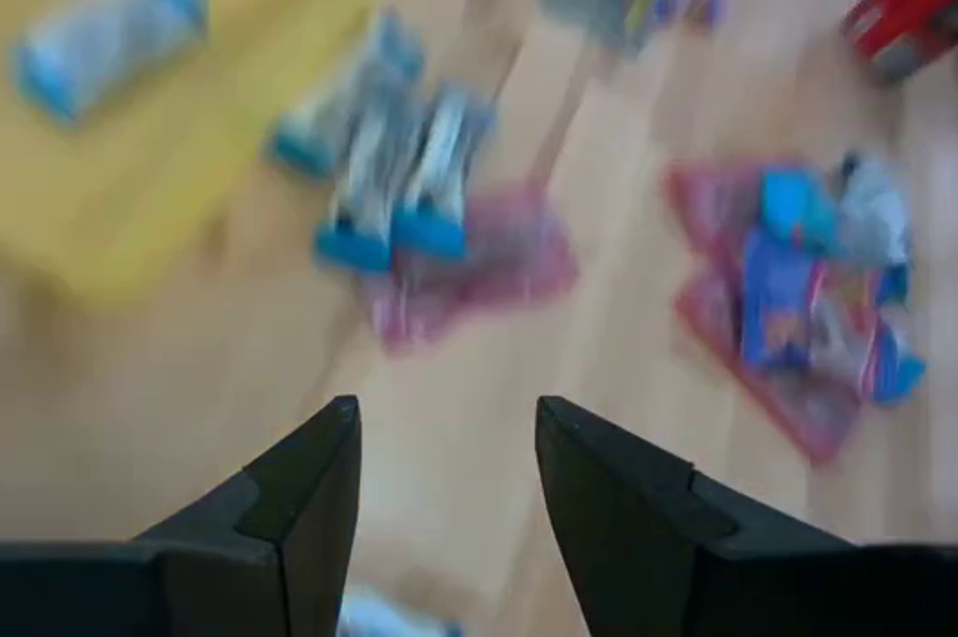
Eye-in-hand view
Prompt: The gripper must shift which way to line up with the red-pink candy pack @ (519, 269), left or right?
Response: Right

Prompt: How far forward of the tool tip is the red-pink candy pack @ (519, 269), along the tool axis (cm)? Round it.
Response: Approx. 18 centimetres

